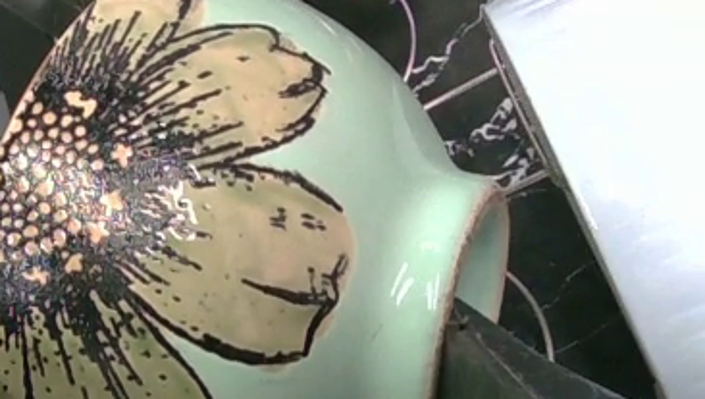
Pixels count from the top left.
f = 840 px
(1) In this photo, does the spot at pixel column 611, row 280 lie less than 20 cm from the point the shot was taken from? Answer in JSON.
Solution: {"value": true}
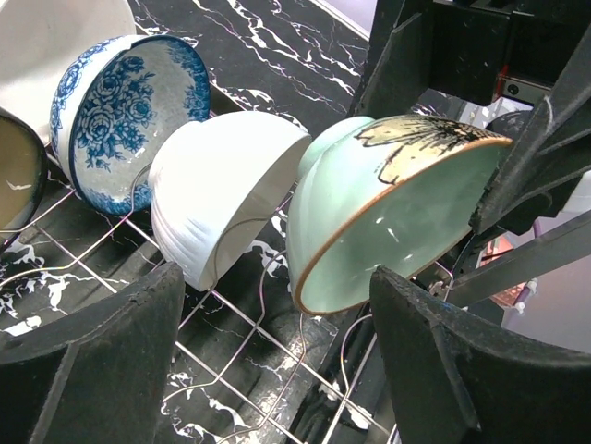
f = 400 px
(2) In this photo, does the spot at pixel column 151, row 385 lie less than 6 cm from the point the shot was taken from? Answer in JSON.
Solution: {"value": false}
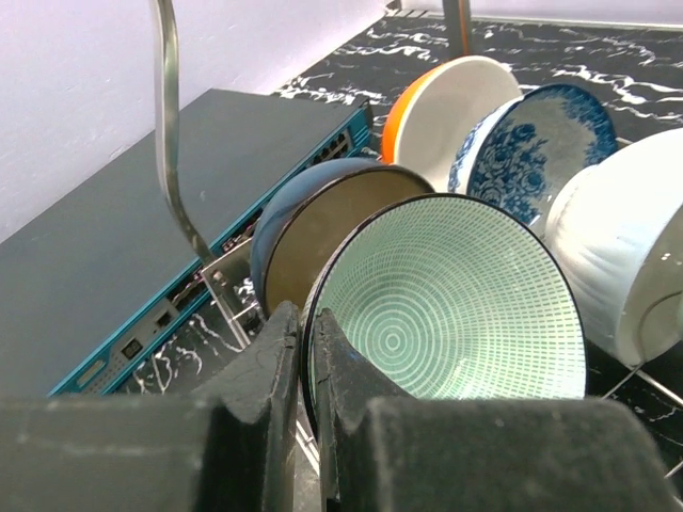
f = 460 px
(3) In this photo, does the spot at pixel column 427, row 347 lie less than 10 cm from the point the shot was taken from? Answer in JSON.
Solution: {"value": false}
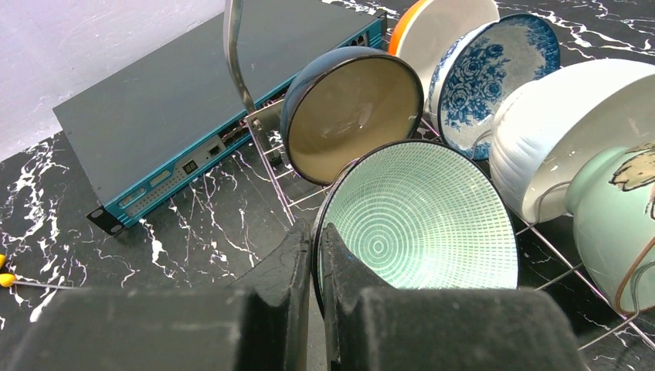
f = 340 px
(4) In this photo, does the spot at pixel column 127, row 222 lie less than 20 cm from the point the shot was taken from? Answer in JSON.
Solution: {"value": false}
